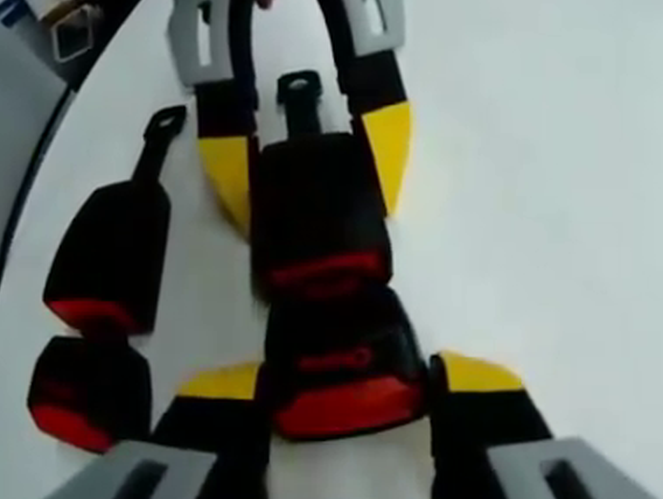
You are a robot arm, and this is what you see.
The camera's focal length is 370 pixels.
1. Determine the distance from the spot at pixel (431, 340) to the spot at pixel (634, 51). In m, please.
0.358 metres
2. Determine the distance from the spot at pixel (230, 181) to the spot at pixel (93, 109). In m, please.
0.213 metres
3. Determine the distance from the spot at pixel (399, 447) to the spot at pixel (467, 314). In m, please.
0.058 metres
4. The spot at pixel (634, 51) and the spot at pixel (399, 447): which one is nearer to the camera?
the spot at pixel (399, 447)
